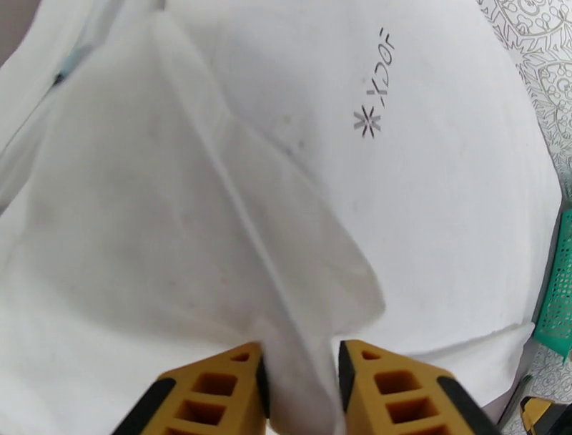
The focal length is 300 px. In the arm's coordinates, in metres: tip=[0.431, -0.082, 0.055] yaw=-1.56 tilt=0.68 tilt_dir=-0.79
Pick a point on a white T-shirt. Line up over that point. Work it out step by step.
White T-shirt: at (179, 214)
Going straight down, the gripper lands at: (302, 359)
Offset right in the image ≈ -0.029 m
Offset up in the image ≈ 0.047 m
Image right, in the arm's axes = (cos(yaw), sin(yaw)) = (cos(-1.56), sin(-1.56)) = (0.011, -1.000)
Image up, in the arm's axes = (-sin(yaw), cos(yaw)) = (1.000, 0.011)
Move = offset right × image right + offset up × image up = -0.029 × (0.011, -1.000) + 0.047 × (1.000, 0.011) = (0.047, 0.030) m
Goal = tip + move = (0.431, -0.082) + (0.047, 0.030) = (0.478, -0.052) m
Distance to move = √(0.047² + 0.030²) = 0.056 m
Lined up before the move (within 0.02 m)? 0.056 ≥ 0.02, so no
